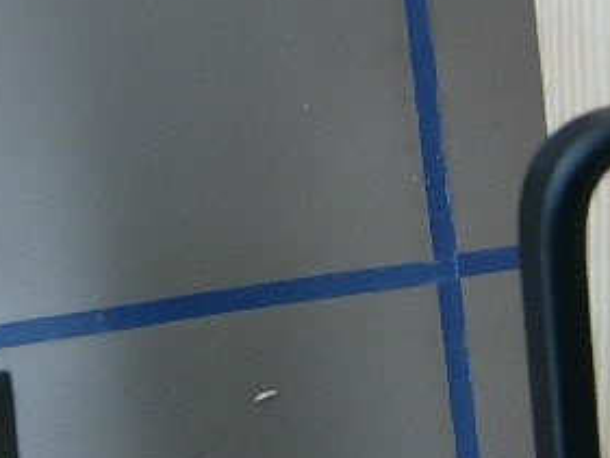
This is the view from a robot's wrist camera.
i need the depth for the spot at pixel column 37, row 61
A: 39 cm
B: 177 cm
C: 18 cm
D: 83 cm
A
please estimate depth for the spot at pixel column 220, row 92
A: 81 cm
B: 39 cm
B
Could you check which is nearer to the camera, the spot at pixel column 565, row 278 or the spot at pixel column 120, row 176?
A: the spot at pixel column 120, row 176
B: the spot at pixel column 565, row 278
B
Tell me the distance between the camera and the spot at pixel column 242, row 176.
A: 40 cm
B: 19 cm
A
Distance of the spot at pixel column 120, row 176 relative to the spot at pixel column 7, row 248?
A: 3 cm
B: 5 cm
B
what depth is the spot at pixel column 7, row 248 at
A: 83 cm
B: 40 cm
B
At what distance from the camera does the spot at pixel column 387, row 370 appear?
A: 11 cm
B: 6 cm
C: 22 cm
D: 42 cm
D
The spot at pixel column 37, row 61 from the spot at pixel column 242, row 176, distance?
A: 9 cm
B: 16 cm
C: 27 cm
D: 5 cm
A
